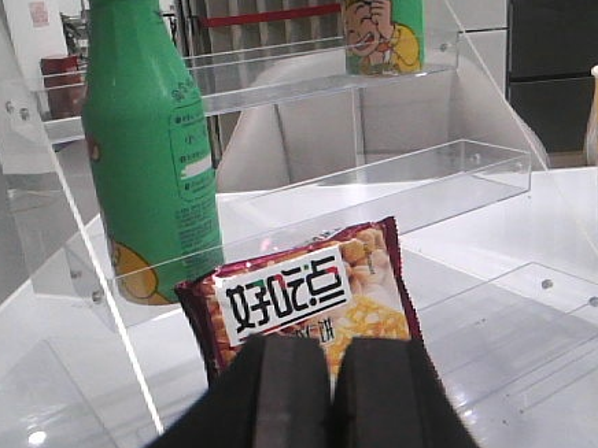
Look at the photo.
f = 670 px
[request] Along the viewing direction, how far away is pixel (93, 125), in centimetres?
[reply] 36.5 centimetres
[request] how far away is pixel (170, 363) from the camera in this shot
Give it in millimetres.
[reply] 530 millimetres
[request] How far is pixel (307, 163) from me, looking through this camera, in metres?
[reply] 1.061 metres
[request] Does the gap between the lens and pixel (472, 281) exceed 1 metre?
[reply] No
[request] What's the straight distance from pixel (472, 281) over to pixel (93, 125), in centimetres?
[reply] 38.1 centimetres
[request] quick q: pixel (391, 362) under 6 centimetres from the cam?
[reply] No
